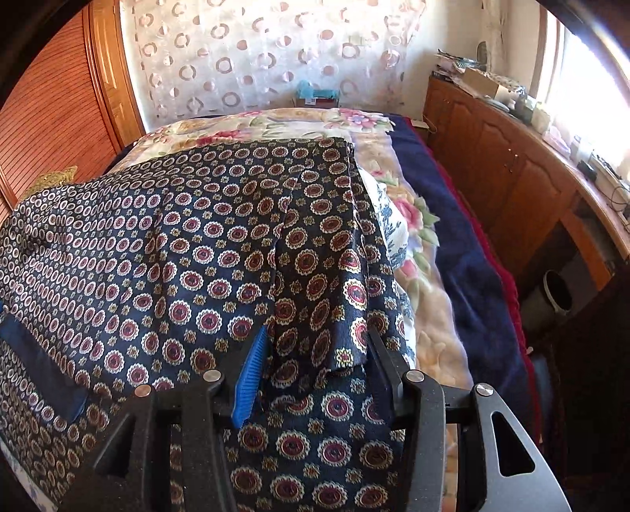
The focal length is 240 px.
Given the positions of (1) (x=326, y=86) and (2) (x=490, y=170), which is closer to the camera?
(2) (x=490, y=170)

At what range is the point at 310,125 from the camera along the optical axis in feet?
3.00

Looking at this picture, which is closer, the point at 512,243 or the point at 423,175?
the point at 423,175

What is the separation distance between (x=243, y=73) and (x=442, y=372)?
76.47 inches

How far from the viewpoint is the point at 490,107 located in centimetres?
74.6

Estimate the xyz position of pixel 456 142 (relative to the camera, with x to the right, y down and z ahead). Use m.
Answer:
(0.825, -0.742, 1.122)

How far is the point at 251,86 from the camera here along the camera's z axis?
1352mm

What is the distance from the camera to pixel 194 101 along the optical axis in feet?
4.60

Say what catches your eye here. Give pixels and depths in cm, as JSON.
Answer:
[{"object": "wooden cabinet", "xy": [512, 173], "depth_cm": 72.7}, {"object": "floral blanket", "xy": [417, 221], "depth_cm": 54.4}]

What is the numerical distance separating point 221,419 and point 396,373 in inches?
2.44

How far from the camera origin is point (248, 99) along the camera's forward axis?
4.715ft

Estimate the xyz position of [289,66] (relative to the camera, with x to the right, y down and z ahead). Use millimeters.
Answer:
(-174, -1392, 1247)

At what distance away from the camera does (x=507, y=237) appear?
82.6 centimetres

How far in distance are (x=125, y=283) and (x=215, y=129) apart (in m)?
1.05

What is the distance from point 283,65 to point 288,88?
7.54 inches

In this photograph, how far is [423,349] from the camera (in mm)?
352

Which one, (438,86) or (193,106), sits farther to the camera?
(193,106)

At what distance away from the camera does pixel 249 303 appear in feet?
0.51
